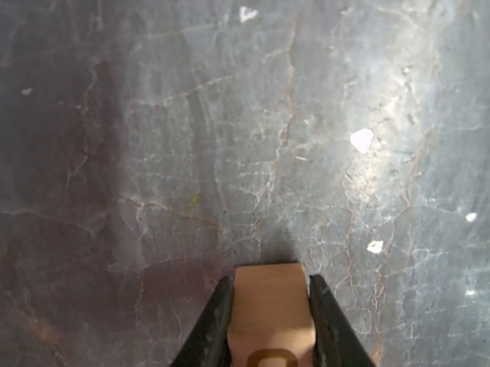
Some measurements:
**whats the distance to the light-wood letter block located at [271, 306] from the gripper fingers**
0.4 in

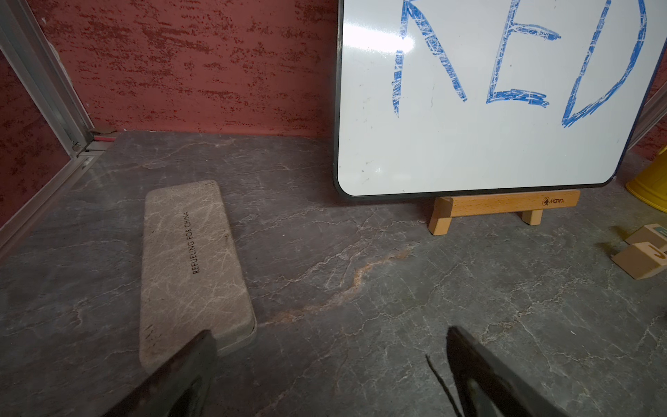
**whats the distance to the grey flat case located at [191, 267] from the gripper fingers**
5.3 in

